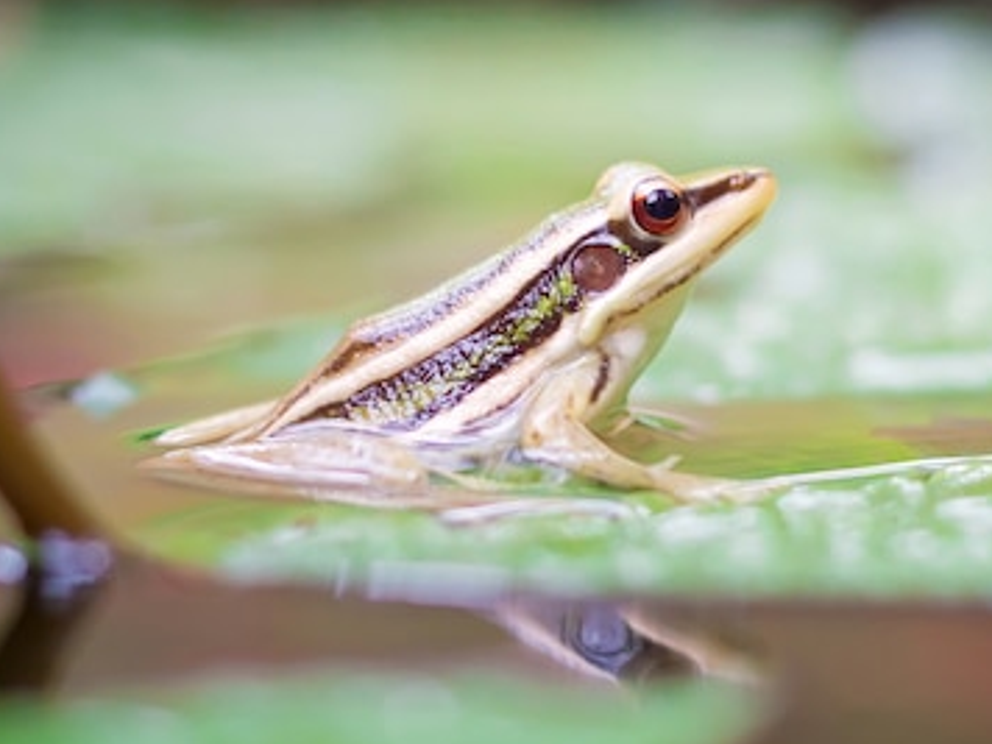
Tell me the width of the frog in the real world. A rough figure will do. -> 17 millimetres, roughly.
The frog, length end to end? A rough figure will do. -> Estimated 50 millimetres.
